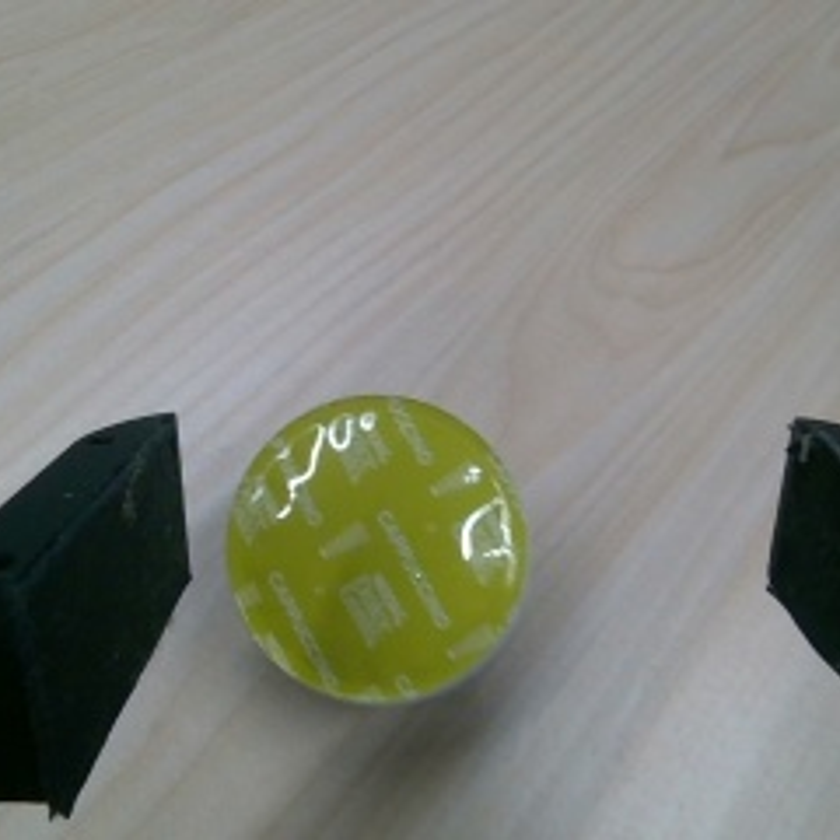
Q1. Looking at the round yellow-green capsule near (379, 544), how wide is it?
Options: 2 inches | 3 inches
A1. 2 inches

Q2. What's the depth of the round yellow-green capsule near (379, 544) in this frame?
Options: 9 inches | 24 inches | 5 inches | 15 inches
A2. 5 inches

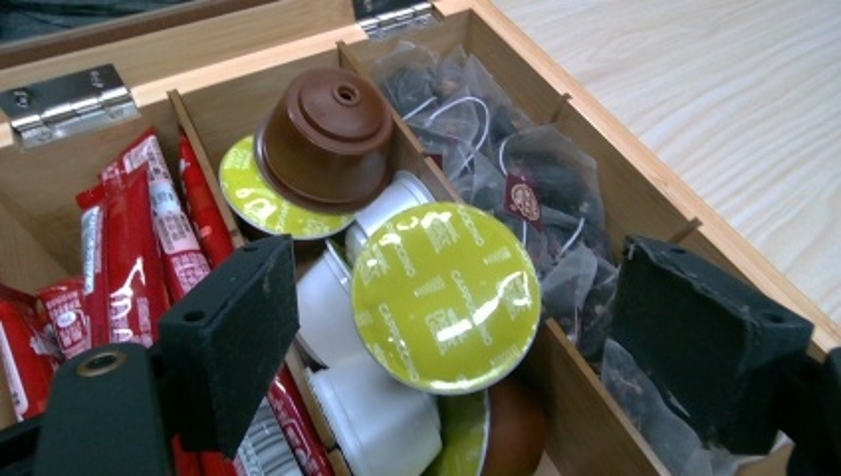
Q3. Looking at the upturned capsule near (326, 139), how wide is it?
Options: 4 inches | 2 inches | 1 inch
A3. 2 inches

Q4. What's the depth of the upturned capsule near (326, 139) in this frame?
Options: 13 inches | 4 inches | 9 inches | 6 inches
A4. 6 inches

